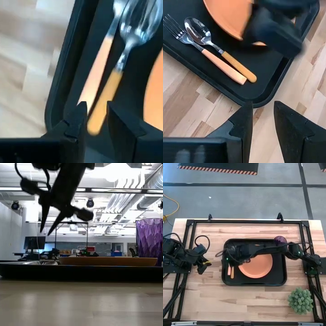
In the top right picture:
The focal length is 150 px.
Determine whether the plate located at (226, 18) is positioned to the right of the gripper in the frame.
nope

I need the approach-axis distance from the fingertips to the plate located at (226, 18). Give it in centimetres.
around 28.0 centimeters

